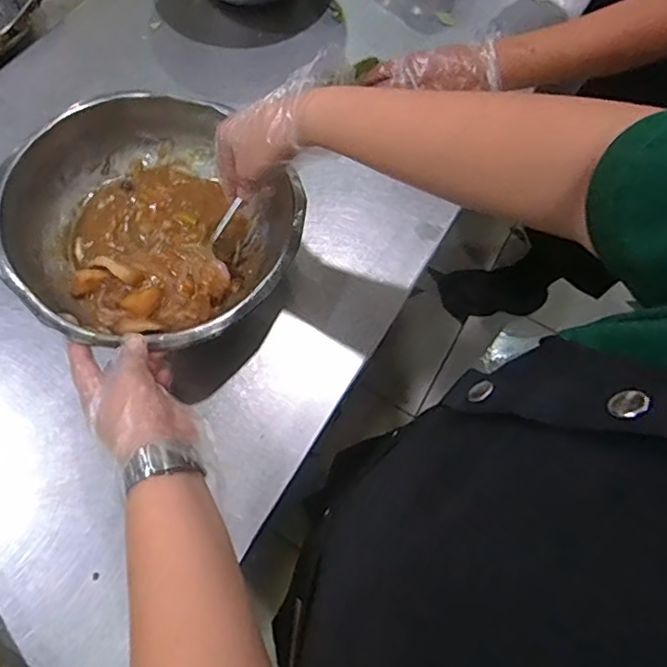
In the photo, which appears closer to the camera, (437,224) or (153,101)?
(153,101)

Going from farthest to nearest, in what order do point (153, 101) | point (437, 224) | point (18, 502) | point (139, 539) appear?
point (437, 224) → point (153, 101) → point (18, 502) → point (139, 539)

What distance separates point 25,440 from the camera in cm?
50.7

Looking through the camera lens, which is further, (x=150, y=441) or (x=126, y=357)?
(x=126, y=357)

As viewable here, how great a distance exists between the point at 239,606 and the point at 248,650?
0.93 inches

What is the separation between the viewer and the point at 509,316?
168.7cm

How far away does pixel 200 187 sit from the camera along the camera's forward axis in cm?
60.7

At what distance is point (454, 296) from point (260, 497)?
125.6cm

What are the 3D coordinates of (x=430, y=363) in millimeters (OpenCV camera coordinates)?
(250, 71, 1588)

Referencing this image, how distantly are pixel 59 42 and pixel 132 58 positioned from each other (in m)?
0.124

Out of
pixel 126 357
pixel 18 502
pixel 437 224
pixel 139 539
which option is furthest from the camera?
pixel 437 224

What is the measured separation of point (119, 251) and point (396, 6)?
580 millimetres

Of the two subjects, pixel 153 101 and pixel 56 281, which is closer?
pixel 56 281

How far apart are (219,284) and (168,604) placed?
0.287 meters

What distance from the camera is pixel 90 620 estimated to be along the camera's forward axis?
1.545ft

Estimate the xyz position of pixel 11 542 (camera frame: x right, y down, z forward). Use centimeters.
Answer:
(-28.4, 18.3, 47.9)

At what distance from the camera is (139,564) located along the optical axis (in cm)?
35.2

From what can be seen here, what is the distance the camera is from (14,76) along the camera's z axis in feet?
2.216

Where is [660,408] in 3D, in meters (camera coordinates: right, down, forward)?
(0.121, 0.026, 0.240)

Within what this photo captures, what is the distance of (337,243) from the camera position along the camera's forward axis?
0.614 meters

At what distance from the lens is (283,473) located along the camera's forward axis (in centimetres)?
53.0

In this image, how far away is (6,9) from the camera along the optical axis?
0.794 m

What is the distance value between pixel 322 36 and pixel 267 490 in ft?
1.953
